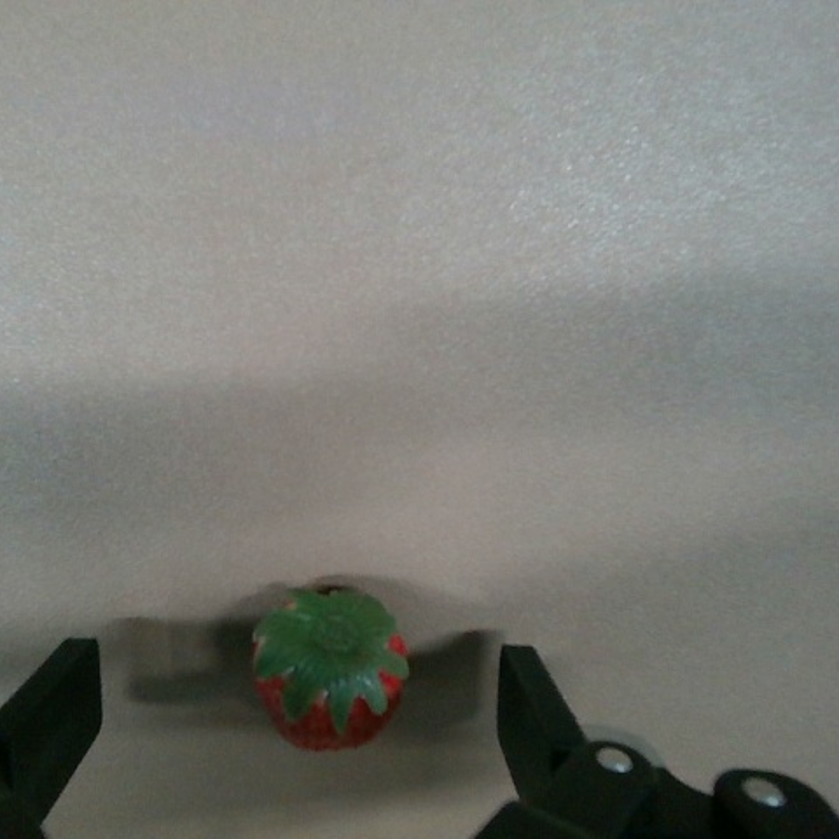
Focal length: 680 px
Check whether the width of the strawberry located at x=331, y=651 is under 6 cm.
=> Yes
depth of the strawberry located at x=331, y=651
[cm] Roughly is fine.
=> 13
